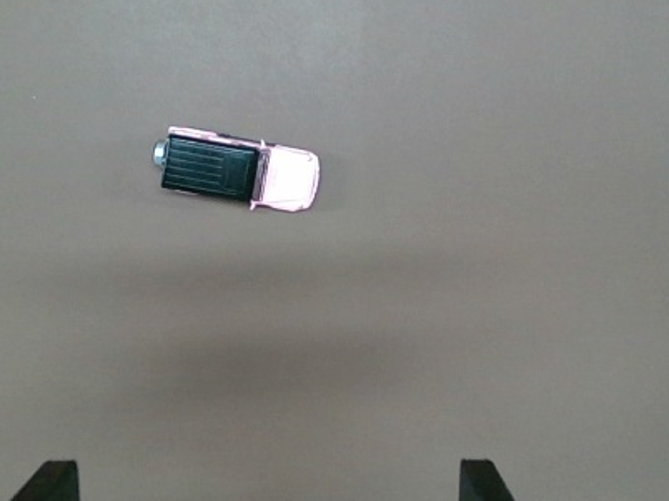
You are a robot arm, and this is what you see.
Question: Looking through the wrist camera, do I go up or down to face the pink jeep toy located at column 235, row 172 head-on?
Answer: up

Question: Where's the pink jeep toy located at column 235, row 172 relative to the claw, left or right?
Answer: left

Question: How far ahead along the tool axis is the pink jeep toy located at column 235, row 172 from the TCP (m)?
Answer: about 0.332 m

